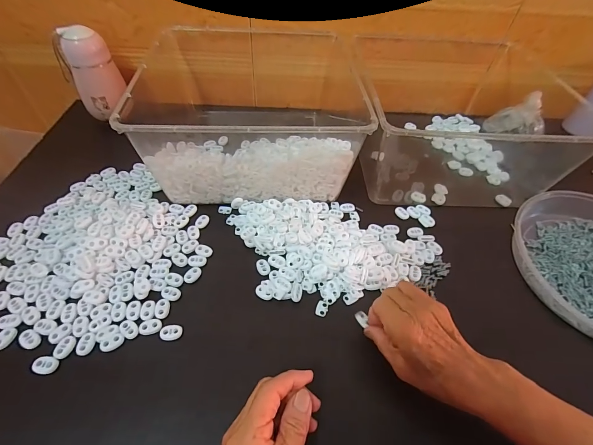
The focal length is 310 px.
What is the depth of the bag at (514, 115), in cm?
57.4
